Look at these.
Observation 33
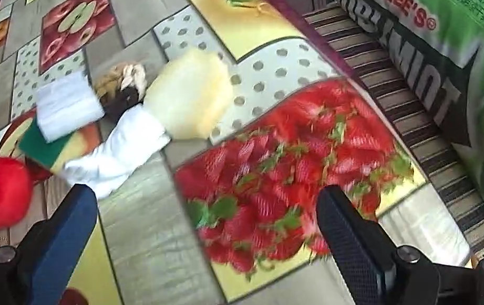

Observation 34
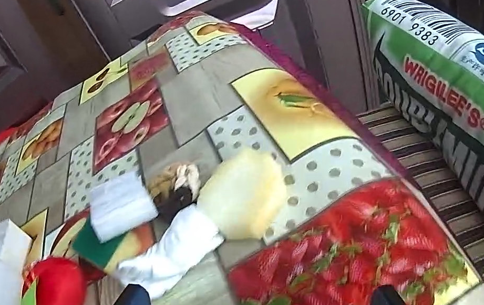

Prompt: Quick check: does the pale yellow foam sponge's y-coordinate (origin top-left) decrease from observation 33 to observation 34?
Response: no

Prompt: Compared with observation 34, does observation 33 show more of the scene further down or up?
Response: down

